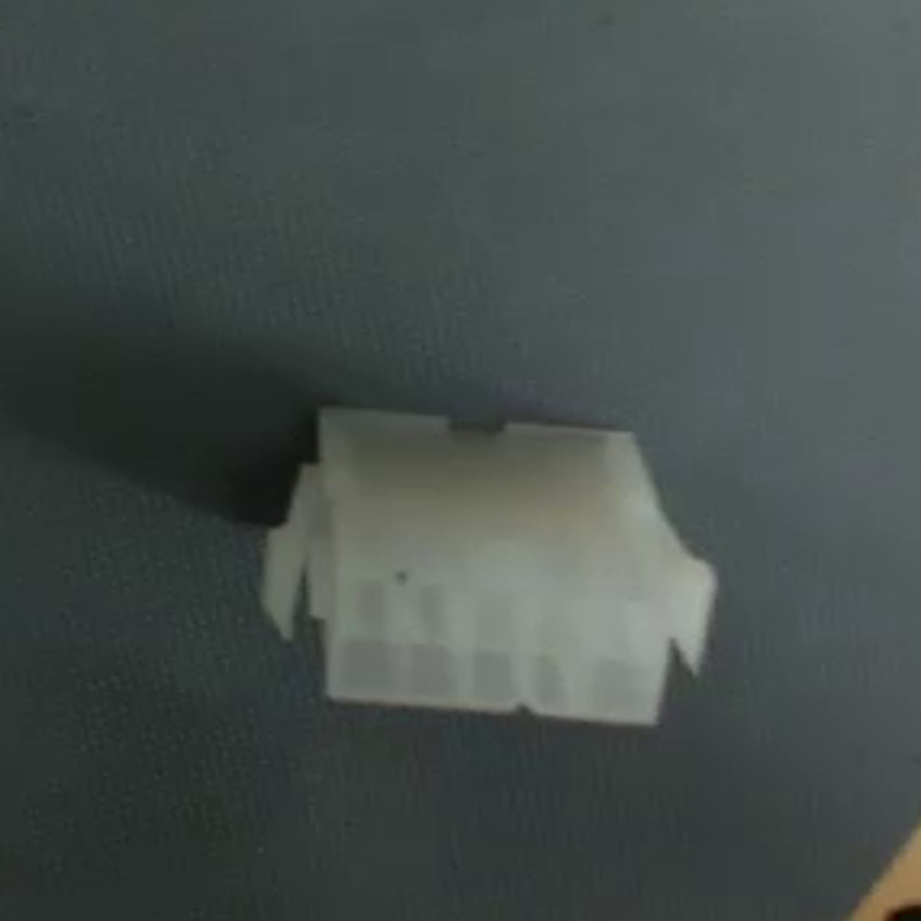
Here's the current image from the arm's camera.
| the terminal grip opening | 1.2 inches |
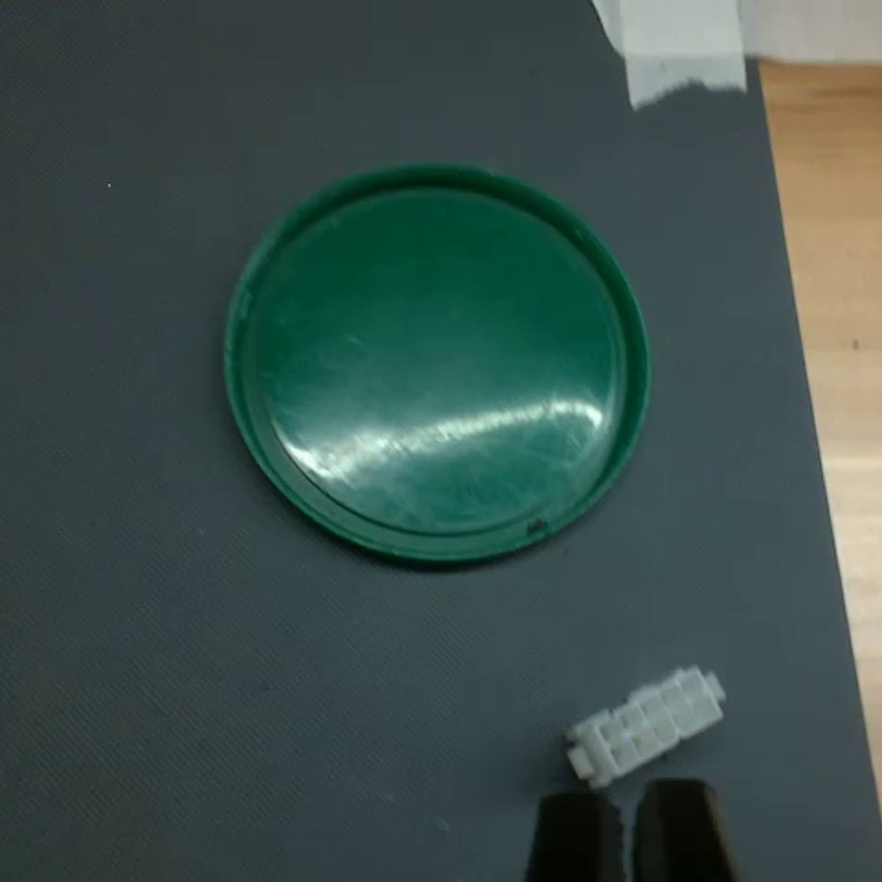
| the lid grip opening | 3.4 inches |
